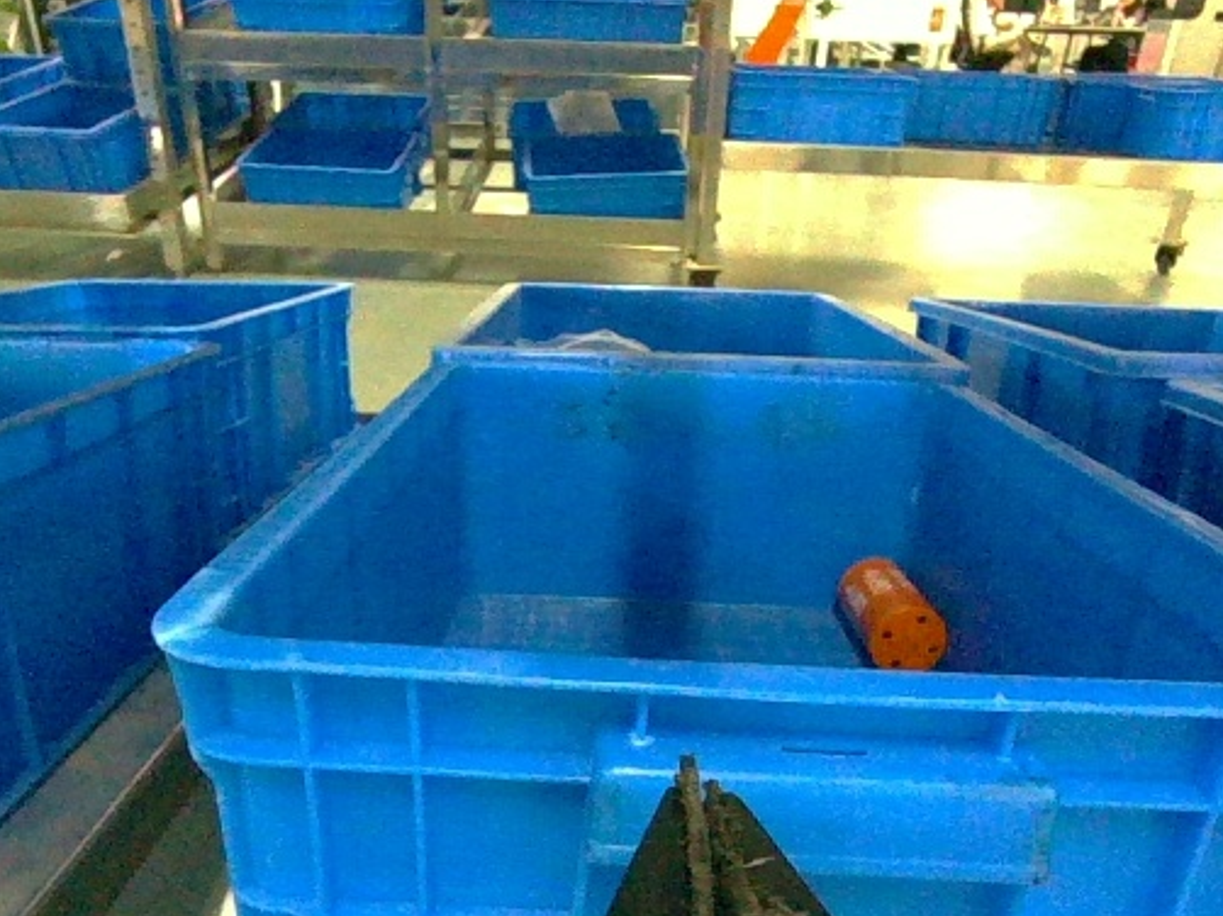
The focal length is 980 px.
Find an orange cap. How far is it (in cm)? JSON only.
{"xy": [895, 615], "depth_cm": 56.3}
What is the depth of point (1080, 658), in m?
0.396
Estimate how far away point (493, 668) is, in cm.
21.9
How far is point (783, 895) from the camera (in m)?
0.081
